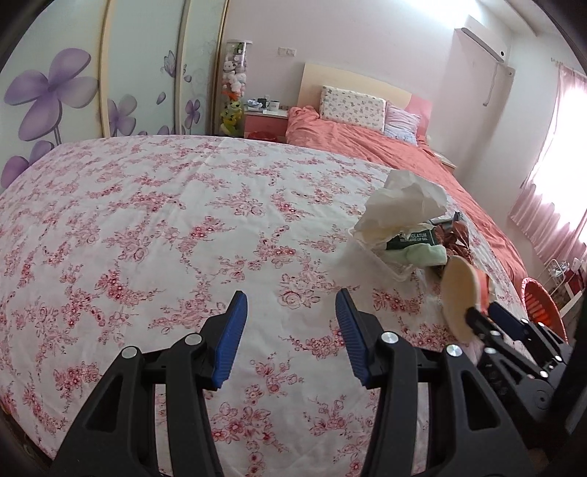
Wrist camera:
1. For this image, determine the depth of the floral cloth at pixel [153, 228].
Roughly 21.2 centimeters.
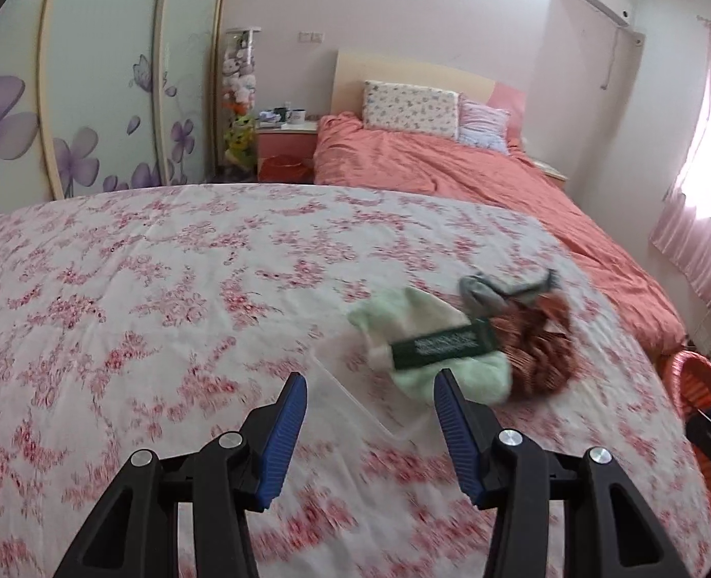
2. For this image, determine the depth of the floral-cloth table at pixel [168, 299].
Roughly 22.9 centimeters.
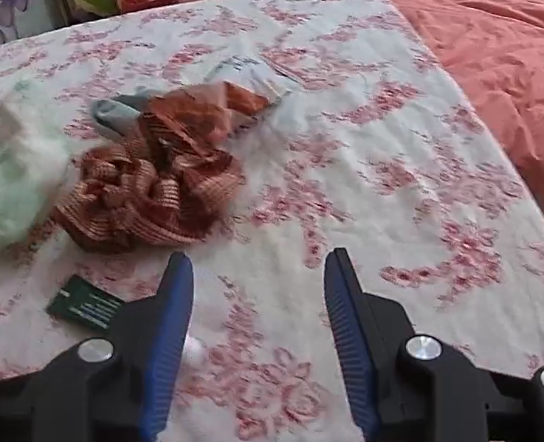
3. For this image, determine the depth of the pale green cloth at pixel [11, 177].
Roughly 21.2 centimeters.
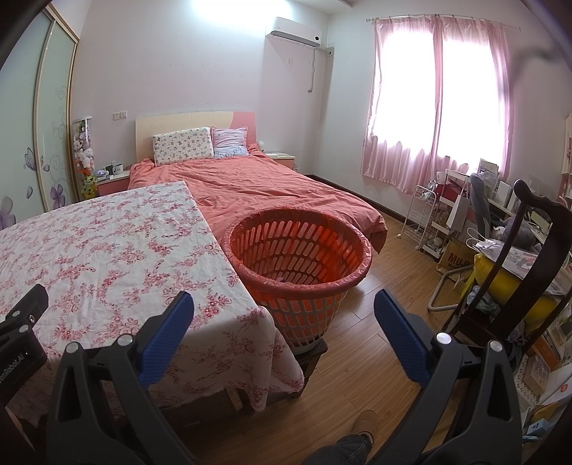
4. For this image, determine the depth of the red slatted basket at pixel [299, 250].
Roughly 55.9 centimeters.
